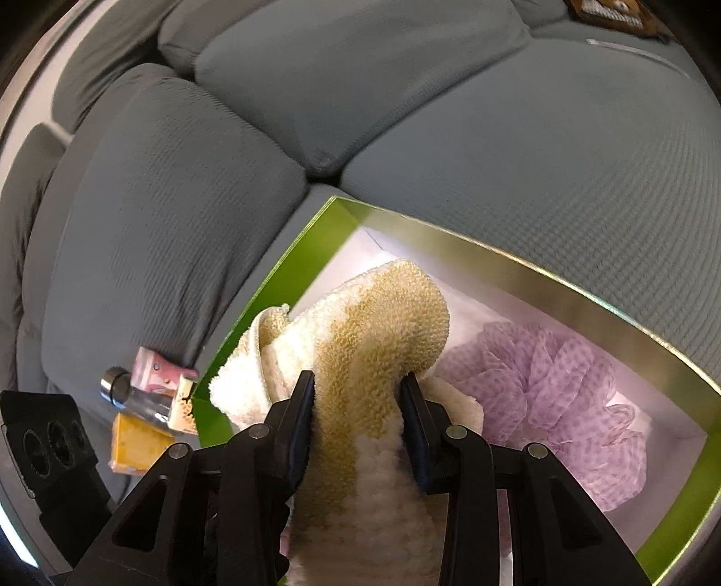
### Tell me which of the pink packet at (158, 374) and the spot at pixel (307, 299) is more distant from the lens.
The pink packet at (158, 374), it's more distant.

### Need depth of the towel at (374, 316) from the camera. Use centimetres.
About 10.7 cm from the camera.

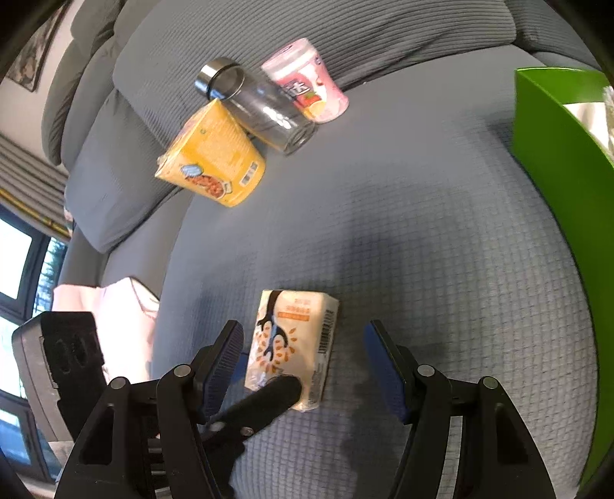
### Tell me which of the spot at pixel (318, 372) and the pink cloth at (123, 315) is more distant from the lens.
The pink cloth at (123, 315), it's more distant.

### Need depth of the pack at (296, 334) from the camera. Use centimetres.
About 13.6 cm from the camera.

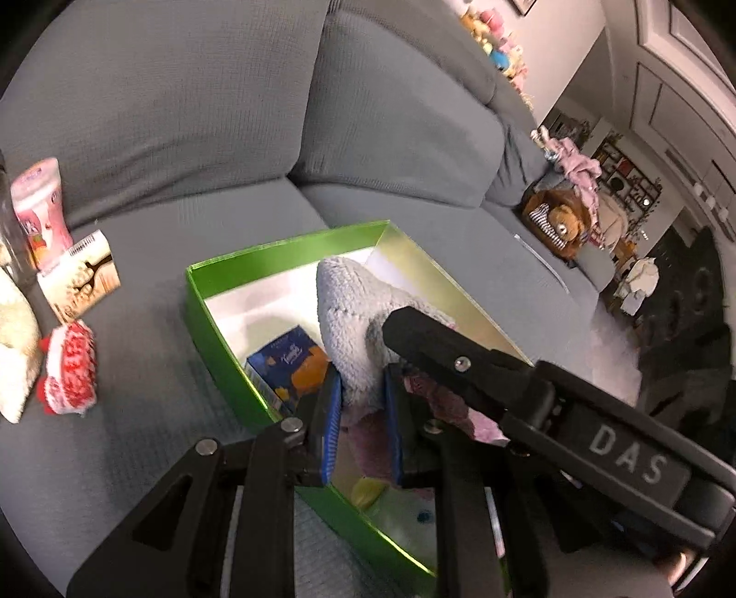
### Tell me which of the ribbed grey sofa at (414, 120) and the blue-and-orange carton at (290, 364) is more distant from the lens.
The ribbed grey sofa, it's more distant.

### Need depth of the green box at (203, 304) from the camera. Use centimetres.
About 12.8 cm from the camera.

